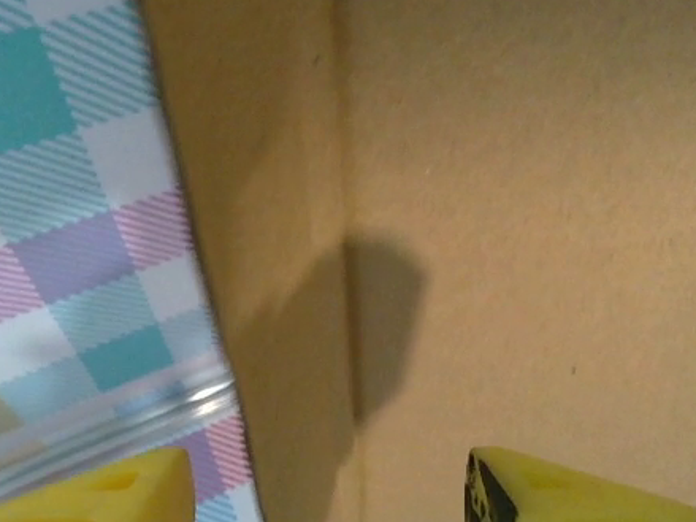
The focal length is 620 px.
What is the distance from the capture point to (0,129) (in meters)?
0.428

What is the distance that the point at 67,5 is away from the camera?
0.390 metres

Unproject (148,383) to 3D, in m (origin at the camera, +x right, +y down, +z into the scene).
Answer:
(-0.236, 0.144, 0.729)

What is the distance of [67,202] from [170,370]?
29.4cm

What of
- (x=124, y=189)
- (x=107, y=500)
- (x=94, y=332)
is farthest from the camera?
(x=94, y=332)

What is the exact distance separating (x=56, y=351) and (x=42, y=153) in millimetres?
245

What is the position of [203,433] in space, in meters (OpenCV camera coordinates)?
(-0.180, 0.215, 0.772)

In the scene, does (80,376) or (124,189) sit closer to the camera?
(124,189)

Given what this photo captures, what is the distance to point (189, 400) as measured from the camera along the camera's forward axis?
773mm

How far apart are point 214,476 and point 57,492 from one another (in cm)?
71.2

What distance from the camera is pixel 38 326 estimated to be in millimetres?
580

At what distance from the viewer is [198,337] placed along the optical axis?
0.711m

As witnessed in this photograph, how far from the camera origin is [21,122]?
0.431m

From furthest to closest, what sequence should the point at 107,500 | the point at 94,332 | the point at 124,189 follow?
1. the point at 94,332
2. the point at 124,189
3. the point at 107,500

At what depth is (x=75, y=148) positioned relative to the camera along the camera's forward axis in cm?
46.6

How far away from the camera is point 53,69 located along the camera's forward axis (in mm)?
414

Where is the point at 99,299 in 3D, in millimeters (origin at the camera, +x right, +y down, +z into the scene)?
(-242, 37, 593)

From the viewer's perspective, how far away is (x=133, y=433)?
2.452 ft

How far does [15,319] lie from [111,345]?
0.368 ft

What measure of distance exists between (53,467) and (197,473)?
16.9cm

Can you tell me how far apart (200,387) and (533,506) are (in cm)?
74.7

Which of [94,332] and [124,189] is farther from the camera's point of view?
[94,332]
